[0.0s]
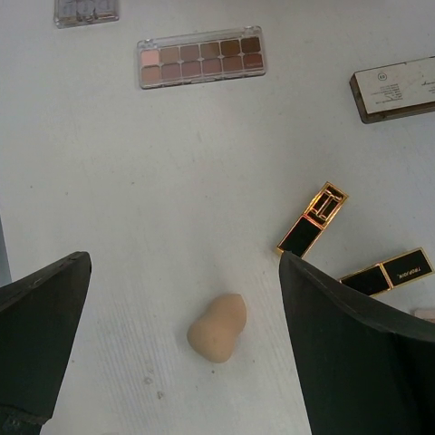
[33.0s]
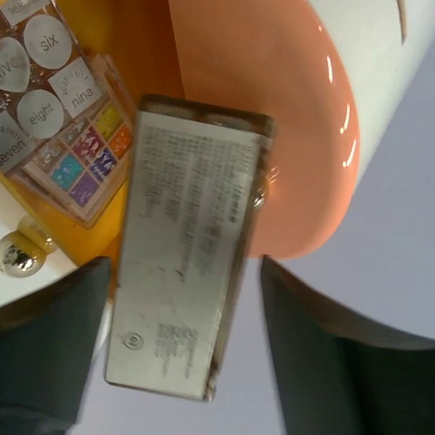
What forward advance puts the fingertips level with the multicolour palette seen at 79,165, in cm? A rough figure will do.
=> Along the tool axis, the multicolour palette seen at 79,165 sits beyond the tool tip by 7 cm.
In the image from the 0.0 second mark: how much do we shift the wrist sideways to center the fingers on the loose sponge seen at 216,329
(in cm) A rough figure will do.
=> The sideways correction needed to align the end effector with the loose sponge seen at 216,329 is 2 cm to the right.
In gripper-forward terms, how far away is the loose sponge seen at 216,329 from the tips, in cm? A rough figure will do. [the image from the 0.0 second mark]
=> Counting only the direction the gripper points, the loose sponge seen at 216,329 is ahead of the jaw tips by 3 cm.
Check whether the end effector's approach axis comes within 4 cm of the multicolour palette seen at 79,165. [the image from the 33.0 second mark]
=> No.
